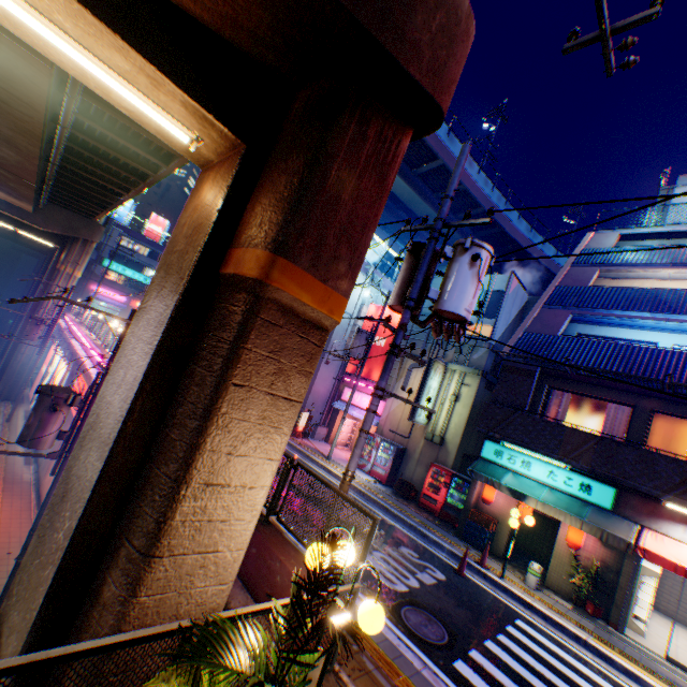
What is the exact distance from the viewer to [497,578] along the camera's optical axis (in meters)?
11.0

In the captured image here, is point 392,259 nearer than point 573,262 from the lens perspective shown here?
No

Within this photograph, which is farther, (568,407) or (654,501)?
(568,407)

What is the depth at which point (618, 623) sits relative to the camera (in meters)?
10.4

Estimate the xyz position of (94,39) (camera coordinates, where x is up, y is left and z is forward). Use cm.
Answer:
(309, 252, 349)

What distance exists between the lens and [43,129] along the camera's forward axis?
9.92m

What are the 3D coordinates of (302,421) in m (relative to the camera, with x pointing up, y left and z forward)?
(-4.75, 2.52, 20.97)

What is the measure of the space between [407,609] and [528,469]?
24.8 feet

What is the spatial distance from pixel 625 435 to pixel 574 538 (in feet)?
12.7

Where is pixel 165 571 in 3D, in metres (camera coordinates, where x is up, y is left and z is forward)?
(-2.47, 1.92, 3.71)

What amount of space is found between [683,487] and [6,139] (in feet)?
78.0

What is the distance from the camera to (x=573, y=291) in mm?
15625

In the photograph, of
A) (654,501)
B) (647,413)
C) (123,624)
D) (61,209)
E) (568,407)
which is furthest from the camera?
(61,209)

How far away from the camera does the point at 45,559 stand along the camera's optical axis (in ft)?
13.4

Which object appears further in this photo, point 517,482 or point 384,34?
point 517,482

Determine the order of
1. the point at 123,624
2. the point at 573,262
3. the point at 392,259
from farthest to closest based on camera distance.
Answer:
the point at 392,259 → the point at 573,262 → the point at 123,624

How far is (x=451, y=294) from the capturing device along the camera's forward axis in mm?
6961

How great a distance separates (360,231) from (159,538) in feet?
14.1

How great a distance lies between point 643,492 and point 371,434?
11.7m

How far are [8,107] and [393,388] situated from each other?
1871 cm

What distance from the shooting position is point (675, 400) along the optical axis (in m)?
11.0

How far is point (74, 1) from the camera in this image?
3.12 m

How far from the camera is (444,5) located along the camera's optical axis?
4.23 metres
